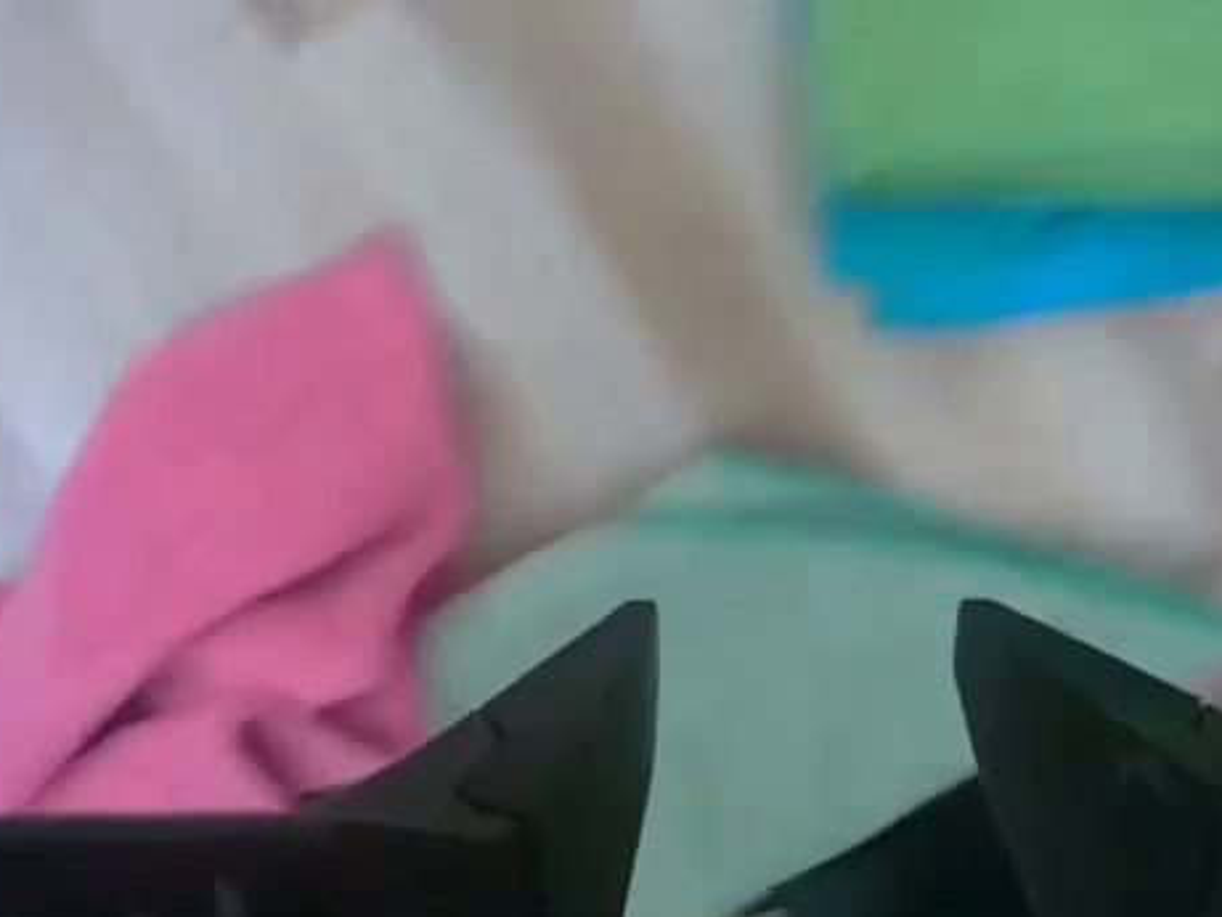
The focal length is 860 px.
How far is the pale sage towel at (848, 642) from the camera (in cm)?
23.5
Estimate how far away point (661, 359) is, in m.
0.234
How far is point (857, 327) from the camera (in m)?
0.228
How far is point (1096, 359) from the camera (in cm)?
22.6
